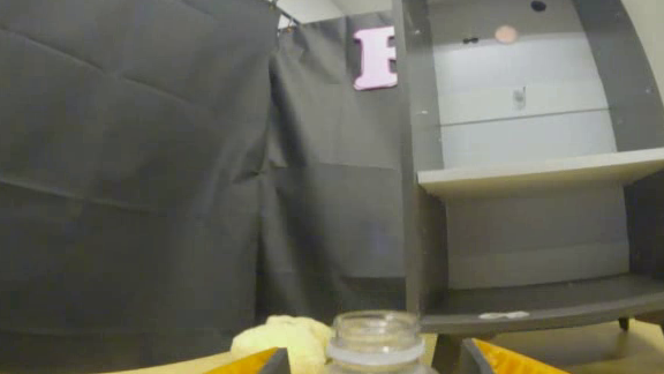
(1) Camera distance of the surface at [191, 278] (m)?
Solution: 1.033 m
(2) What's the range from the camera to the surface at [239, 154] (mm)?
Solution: 1273 mm
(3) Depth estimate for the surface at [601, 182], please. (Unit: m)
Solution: 0.509 m
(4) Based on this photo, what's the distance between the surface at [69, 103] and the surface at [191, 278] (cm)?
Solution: 66.6 cm
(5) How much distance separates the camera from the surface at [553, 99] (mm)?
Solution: 658 mm
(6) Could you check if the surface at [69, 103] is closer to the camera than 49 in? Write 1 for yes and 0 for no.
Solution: 1
